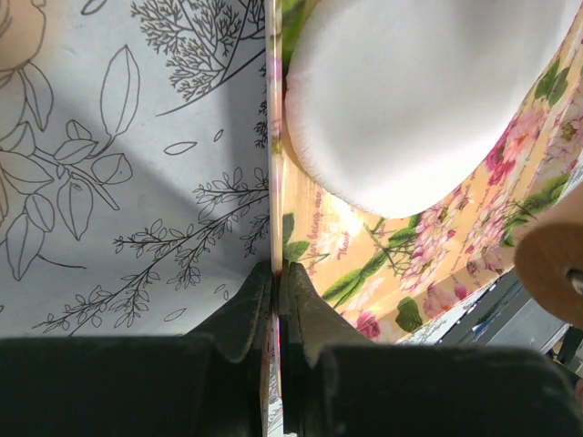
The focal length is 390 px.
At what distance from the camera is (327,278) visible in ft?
0.56

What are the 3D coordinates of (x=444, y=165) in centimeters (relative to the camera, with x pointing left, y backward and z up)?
(-6.0, -15.4, 2.1)

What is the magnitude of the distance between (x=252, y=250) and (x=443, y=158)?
81 millimetres

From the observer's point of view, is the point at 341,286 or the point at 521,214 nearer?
the point at 341,286

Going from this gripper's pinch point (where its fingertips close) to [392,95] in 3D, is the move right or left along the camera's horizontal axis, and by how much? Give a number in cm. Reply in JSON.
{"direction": "right", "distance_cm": 3.6}

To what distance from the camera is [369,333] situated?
220 mm

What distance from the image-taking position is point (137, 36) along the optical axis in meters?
0.09

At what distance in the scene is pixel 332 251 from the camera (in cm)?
16.2

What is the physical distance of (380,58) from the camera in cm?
11.2

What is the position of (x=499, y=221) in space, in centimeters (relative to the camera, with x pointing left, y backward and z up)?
(-13.5, -25.4, -0.2)

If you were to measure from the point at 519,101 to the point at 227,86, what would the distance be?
12.7 cm

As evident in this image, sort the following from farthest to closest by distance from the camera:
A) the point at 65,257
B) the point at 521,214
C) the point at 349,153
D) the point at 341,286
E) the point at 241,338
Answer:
the point at 521,214, the point at 341,286, the point at 349,153, the point at 65,257, the point at 241,338

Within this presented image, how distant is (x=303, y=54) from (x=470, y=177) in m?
0.13

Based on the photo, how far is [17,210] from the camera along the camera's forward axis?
0.293ft

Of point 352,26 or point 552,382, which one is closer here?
point 552,382

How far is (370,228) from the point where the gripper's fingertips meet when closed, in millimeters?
46

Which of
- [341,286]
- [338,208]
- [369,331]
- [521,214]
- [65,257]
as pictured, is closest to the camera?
[65,257]

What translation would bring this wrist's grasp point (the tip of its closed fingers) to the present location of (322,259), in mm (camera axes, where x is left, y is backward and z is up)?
(-17, -12, 4)

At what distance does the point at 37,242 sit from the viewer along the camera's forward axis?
96mm

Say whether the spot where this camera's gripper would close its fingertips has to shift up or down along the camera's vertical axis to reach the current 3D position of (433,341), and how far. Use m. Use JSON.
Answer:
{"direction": "down", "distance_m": 0.082}

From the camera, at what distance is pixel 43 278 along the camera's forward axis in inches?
3.99

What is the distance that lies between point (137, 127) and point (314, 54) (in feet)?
0.16

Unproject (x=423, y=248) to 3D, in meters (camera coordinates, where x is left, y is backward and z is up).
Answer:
(-0.070, -0.209, -0.016)

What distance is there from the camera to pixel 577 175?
0.995 feet

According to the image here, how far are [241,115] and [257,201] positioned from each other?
0.03m

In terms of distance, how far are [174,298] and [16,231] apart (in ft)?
0.17

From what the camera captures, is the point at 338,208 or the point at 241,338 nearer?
the point at 241,338
